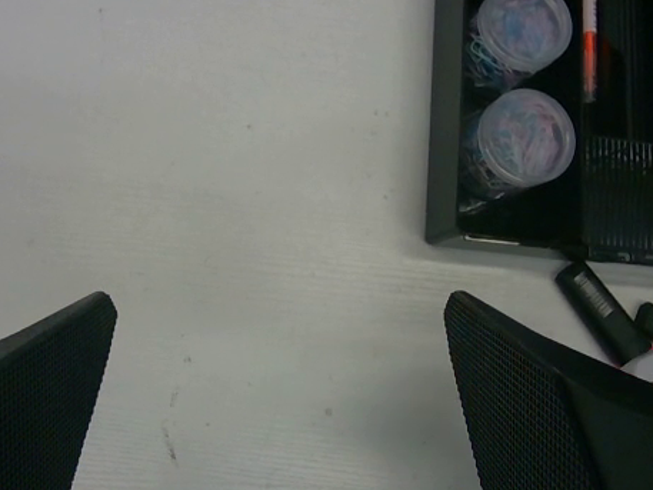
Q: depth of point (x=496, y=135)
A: ~337 millimetres
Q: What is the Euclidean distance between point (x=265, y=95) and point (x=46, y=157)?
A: ~144 millimetres
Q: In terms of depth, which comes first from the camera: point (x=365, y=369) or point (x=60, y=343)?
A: Point (x=60, y=343)
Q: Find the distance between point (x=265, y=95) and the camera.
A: ~367 millimetres
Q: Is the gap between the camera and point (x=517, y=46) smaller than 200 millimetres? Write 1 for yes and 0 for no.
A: 0
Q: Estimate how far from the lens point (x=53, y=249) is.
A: ~329 millimetres
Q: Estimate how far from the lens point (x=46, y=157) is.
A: ~336 millimetres
